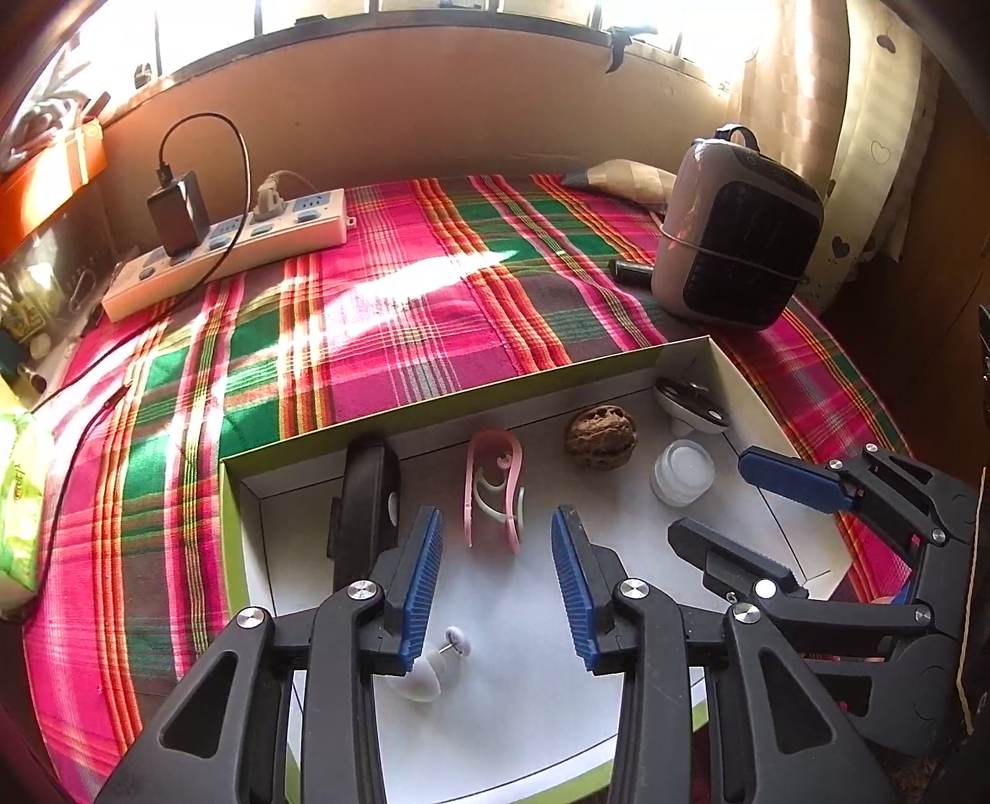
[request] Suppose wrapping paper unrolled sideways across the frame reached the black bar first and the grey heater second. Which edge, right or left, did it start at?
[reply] left
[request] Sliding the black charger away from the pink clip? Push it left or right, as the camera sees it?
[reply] left
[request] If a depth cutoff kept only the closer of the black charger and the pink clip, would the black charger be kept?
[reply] no
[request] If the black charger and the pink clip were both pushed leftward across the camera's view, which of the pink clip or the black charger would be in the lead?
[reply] the black charger
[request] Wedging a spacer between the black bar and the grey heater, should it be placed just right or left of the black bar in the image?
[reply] right
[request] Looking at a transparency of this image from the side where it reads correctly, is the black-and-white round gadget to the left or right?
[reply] right
